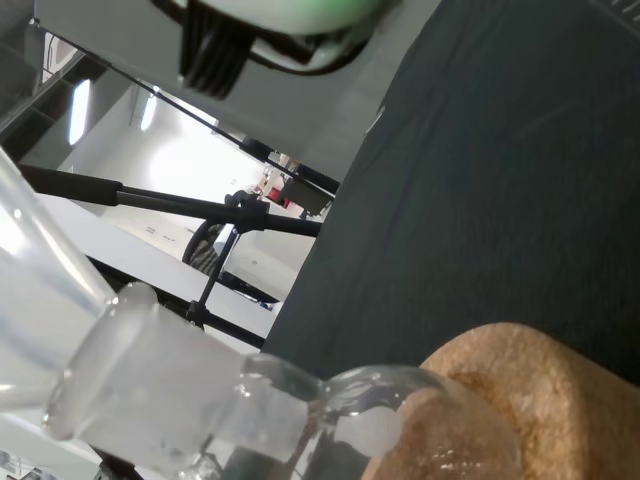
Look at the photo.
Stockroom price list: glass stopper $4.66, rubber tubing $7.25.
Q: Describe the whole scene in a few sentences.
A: Clear glassware with a rounded body and a frosted joint sits close to the camera, next to a brown cork piece on a dark surface. Behind it are black stands or poles, a pale wall and bright strip lights. The view is tilted, and part of a pale device with black cables hangs in at the top.
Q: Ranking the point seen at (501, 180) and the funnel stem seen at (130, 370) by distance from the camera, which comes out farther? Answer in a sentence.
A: Seen from the camera, of the point seen at (501, 180) and the funnel stem seen at (130, 370) the further one is the point seen at (501, 180).
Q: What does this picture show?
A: It shows a close, tilted view of clear laboratory glassware by a brown cork support on a dark surface, with a bright room behind.
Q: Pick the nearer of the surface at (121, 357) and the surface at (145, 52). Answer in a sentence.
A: Of the surface at (121, 357) and the surface at (145, 52), the lower depth value goes to the surface at (121, 357).
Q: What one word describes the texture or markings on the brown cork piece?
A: Speckled
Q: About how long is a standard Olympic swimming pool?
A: A standard Olympic swimming pool is 50 metres long.
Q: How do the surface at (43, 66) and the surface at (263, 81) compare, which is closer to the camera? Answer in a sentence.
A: Checking the surface at (43, 66) against the surface at (263, 81), the one with less depth is the surface at (263, 81).
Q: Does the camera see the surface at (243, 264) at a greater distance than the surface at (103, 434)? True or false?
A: True
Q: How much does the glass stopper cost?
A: The glass stopper costs $4.66.
